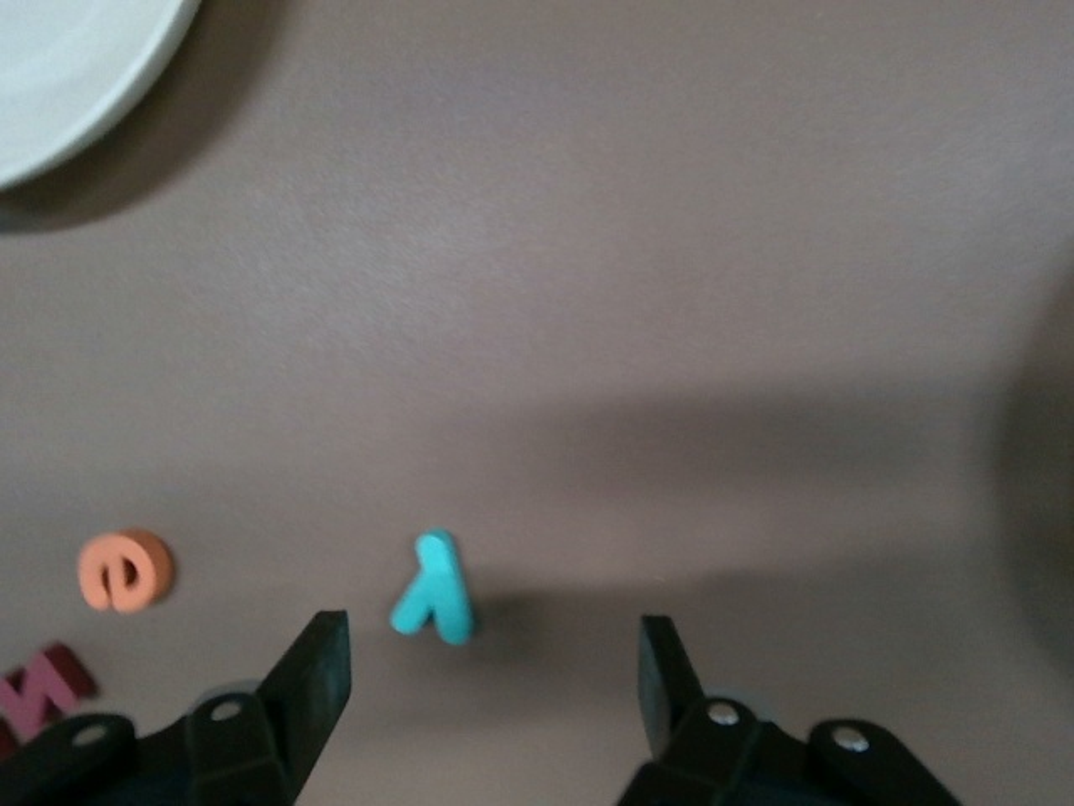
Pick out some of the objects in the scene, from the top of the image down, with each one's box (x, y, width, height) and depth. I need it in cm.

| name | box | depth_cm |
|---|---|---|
| white plate | [0, 0, 200, 190] | 18.4 |
| orange letter | [79, 529, 94, 84] | 20.1 |

